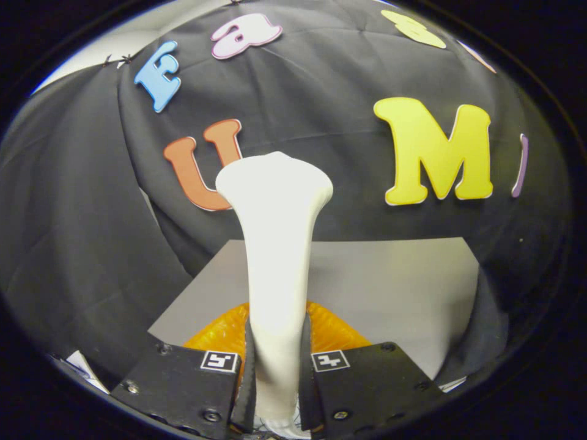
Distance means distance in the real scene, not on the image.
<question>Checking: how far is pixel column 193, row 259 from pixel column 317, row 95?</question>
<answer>Between pixel column 193, row 259 and pixel column 317, row 95, the distance is 77.0cm.</answer>
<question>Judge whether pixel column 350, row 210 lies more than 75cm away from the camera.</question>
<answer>no</answer>
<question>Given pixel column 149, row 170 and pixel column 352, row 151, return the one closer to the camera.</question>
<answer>Of pixel column 149, row 170 and pixel column 352, row 151, the shallower in depth is pixel column 352, row 151.</answer>
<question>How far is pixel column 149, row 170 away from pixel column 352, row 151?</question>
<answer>As the crow flies, pixel column 149, row 170 to pixel column 352, row 151 is 63.0cm.</answer>
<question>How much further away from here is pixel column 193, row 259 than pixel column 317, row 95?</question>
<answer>Along the optical axis, pixel column 193, row 259 is offset behind pixel column 317, row 95 by 32.9cm.</answer>
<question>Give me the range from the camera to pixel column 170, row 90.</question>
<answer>Pixel column 170, row 90 appears at a camera distance of 38.3cm.</answer>
